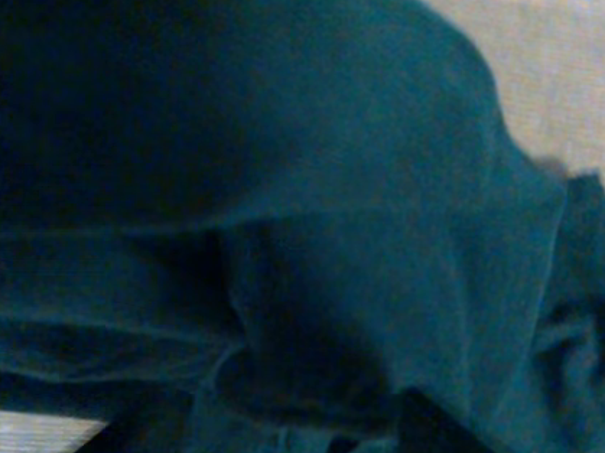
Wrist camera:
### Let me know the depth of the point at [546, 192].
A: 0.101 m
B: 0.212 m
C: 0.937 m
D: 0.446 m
B: 0.212 m

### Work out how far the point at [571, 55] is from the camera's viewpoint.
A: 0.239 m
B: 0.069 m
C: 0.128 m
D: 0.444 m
A: 0.239 m

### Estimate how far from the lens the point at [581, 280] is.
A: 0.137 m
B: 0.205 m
B: 0.205 m

